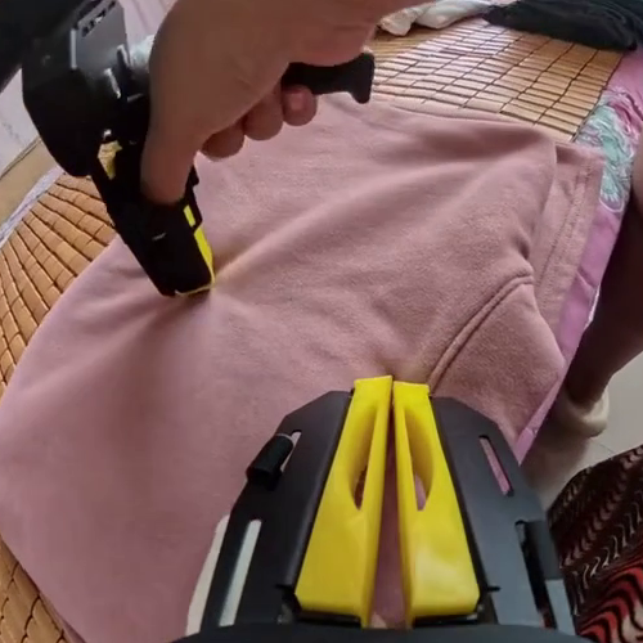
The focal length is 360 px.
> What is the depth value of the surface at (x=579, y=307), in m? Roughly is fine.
0.22 m
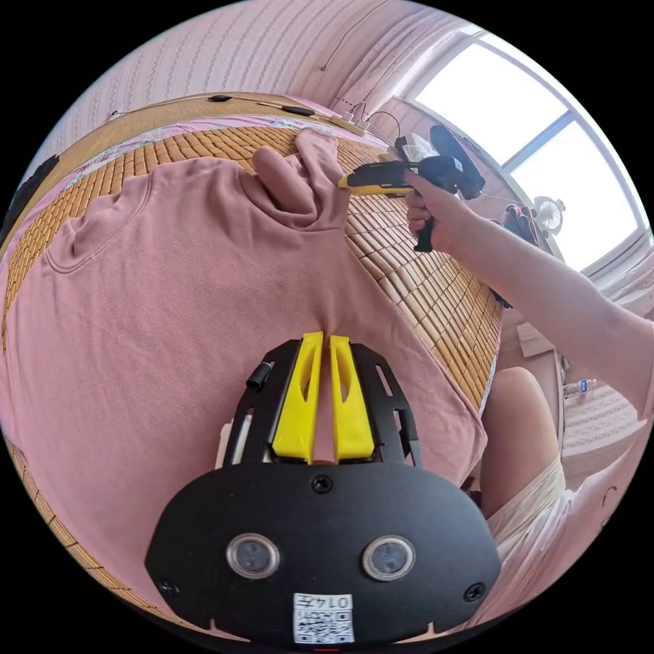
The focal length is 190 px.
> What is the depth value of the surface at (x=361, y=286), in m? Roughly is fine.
0.22 m
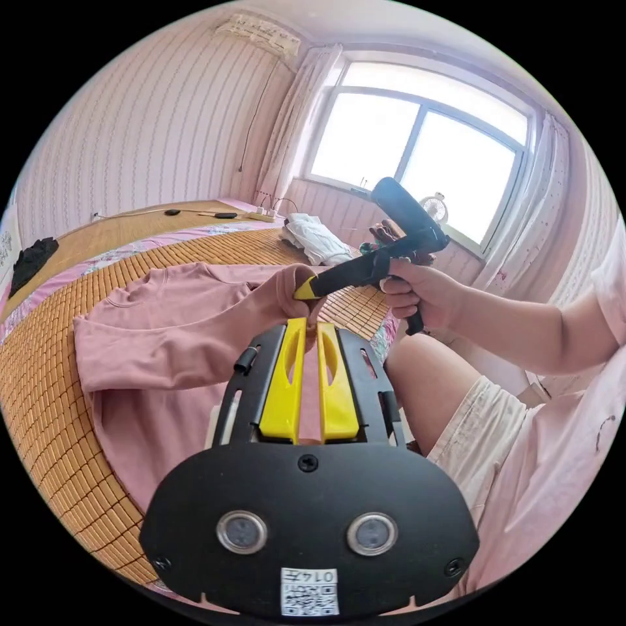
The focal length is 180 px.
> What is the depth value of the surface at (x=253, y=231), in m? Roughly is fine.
0.99 m
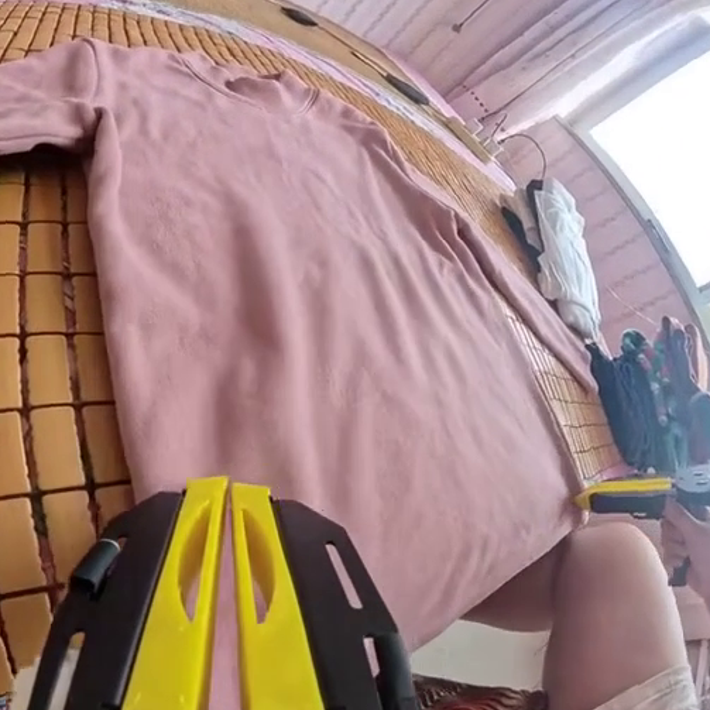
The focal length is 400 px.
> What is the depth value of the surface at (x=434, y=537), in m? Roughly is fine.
0.27 m
